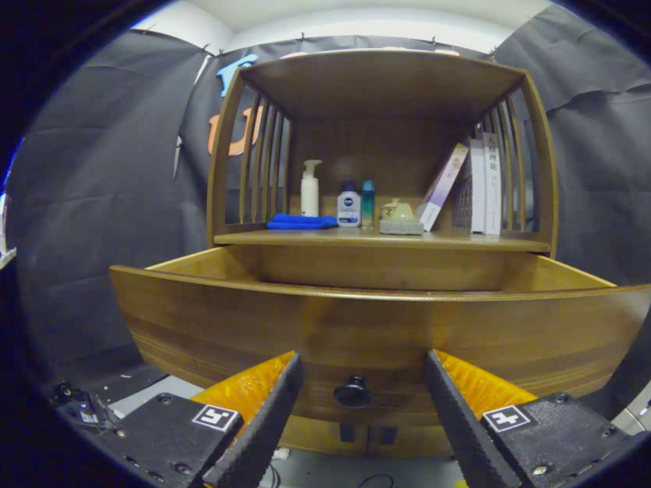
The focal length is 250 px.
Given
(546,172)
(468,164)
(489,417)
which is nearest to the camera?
(489,417)

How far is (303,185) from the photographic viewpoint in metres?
0.628

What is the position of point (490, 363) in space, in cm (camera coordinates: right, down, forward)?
(10.2, 8.8, 11.5)

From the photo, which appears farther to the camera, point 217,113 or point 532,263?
point 217,113

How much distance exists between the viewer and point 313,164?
628 mm

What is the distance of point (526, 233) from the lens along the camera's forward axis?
1.092 ft

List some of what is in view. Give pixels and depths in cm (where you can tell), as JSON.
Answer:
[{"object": "pulled-out brown wooden drawer", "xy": [377, 327], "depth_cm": 12.9}, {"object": "folded blue cloth", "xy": [301, 222], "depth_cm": 56.6}, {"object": "white pump bottle", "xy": [309, 188], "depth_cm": 62.4}, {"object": "small dark round knob", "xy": [353, 392]}]

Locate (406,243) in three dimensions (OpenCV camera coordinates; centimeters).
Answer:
(10.6, -0.2, 31.7)

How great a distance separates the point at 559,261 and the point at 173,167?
184.4 cm

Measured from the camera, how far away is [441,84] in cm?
38.8

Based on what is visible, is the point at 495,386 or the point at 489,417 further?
the point at 495,386

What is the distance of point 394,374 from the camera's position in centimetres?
13.1

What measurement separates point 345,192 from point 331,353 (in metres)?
0.566

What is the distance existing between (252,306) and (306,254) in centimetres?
29.5

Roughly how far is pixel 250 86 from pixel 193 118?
93.1 cm

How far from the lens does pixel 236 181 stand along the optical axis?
3.517ft

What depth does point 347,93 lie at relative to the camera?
0.492m

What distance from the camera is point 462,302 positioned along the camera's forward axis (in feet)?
0.380
